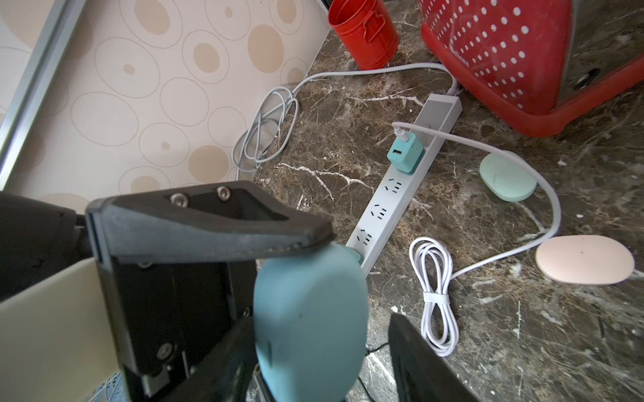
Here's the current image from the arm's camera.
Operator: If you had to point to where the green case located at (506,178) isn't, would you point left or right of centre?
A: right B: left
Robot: B
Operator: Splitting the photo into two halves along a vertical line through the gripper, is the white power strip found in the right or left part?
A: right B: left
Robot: A
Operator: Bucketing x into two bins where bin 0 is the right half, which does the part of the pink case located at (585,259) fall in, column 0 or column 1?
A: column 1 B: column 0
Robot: B
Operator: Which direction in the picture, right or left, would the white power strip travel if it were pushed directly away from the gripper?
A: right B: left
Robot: A
